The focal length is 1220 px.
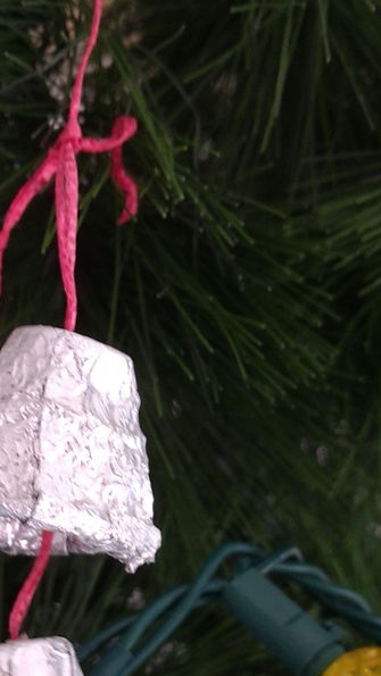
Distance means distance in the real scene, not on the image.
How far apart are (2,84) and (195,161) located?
0.06 meters

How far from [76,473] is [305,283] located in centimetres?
14

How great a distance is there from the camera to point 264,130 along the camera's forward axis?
0.41m

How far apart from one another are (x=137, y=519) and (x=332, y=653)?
93 millimetres

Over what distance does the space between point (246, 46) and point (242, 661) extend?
0.60 ft

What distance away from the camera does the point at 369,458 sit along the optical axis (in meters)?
0.42

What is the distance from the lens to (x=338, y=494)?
0.41 m

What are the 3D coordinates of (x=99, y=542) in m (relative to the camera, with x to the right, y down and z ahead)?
(-0.02, 0.04, 0.24)

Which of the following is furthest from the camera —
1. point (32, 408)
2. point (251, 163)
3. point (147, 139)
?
point (251, 163)

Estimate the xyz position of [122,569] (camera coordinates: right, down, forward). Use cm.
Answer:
(-2, 8, 40)

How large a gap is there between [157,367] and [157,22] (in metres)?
0.11

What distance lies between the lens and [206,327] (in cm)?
37

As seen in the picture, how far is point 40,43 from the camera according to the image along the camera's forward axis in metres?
0.35

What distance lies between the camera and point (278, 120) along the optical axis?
0.41 metres

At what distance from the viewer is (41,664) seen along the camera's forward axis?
0.25 m

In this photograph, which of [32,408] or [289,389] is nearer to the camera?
[32,408]

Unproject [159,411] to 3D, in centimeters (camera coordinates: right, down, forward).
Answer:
(-1, 2, 37)

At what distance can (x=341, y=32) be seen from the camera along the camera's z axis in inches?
15.0

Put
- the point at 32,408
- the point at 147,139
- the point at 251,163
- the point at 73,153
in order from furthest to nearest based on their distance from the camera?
the point at 251,163, the point at 147,139, the point at 73,153, the point at 32,408

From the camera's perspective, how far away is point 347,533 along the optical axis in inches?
16.3

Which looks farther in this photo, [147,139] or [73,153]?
[147,139]

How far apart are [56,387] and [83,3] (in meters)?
0.14
